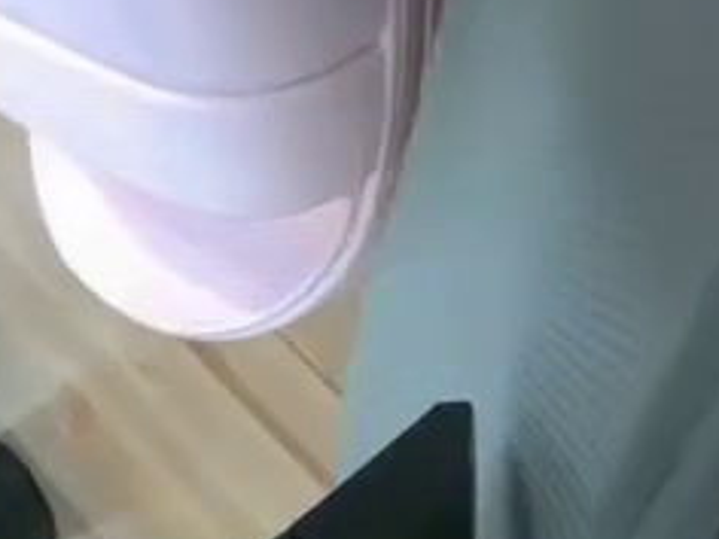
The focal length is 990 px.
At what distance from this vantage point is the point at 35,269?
1.419 ft

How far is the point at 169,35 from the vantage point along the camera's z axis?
0.415 feet

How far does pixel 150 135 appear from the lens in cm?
14.3

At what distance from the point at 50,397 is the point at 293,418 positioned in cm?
18.3

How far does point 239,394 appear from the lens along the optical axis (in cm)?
35.0

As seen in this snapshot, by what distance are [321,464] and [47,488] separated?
0.799 ft

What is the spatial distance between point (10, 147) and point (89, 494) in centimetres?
17.3

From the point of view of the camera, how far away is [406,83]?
5.02 inches

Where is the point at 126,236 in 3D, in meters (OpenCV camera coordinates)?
(-0.044, -0.007, 0.205)

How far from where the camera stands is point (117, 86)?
14.0cm

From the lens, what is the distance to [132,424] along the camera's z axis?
1.390ft

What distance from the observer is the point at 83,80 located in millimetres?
145

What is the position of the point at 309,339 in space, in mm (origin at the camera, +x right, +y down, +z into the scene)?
(-14, 21, 307)

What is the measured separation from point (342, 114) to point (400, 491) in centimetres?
6.3

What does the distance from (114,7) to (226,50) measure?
0.016m

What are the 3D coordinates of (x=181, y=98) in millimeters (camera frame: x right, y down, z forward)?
(-22, -22, 134)

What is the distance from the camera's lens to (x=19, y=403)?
50.5 cm
